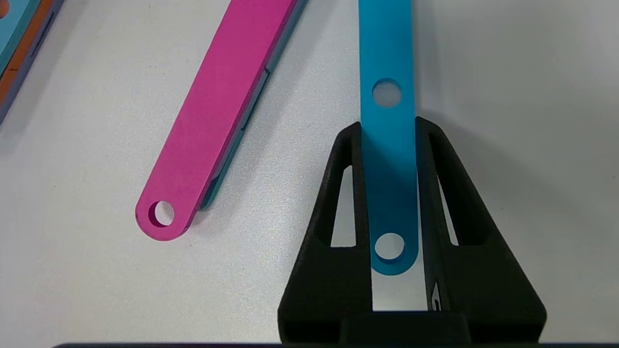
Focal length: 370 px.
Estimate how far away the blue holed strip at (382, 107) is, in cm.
12.3
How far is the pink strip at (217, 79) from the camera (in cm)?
13.2
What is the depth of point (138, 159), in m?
0.14
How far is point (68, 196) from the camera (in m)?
0.14
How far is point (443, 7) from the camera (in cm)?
13.3
